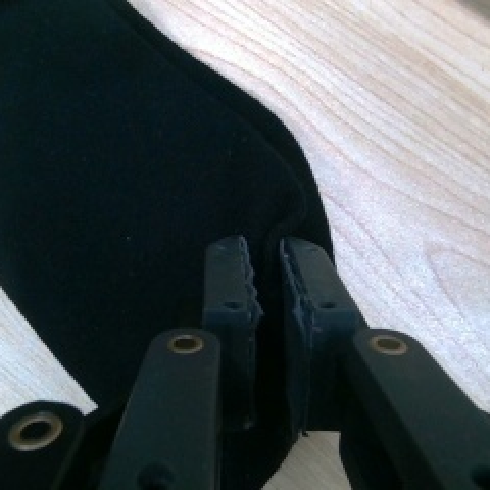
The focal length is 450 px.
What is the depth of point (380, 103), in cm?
12.9
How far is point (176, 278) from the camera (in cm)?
11.7
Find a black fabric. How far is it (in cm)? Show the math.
Pixel: (92, 158)
Edge pixels: (5, 286), (218, 78)
Apparent span = √((218 − 5)² + (286 − 78)²) = 298 px
Real span ≈ 8.5 cm
Depth = focal length × real span / apparent span = 450 × 8.5 / 298 = 12.8 cm
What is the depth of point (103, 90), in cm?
12.9
